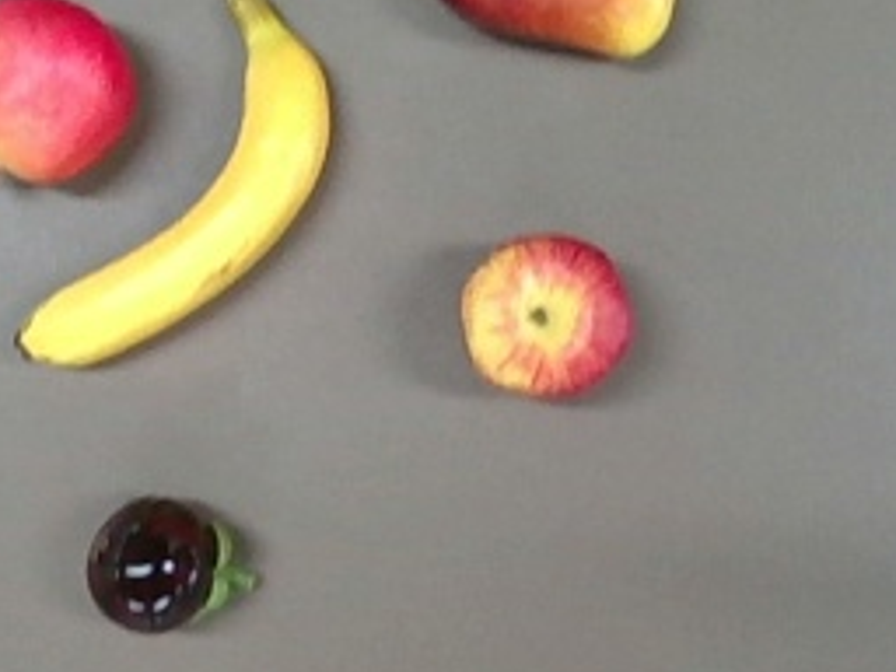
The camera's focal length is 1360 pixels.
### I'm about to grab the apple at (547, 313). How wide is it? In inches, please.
Roughly 2.7 inches

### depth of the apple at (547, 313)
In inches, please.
Roughly 21.9 inches

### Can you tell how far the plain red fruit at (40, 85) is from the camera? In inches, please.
Roughly 22.0 inches

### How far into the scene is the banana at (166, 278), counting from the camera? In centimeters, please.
Roughly 59.4 centimeters

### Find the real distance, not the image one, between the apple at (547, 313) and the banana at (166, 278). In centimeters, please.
Roughly 16.7 centimeters

